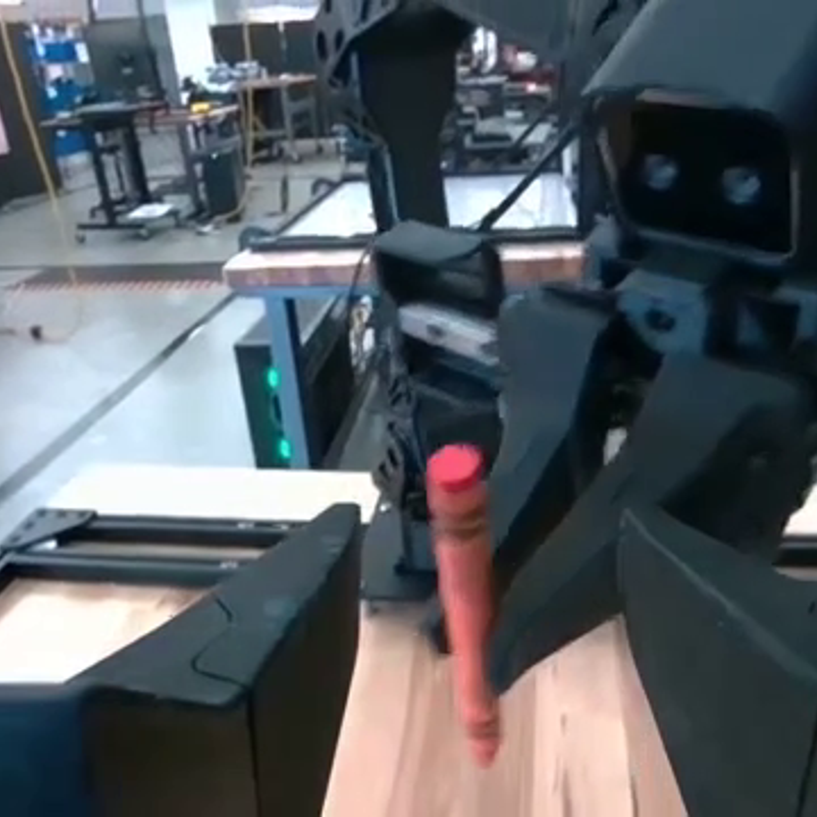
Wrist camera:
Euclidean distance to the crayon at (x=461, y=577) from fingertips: 2 cm.
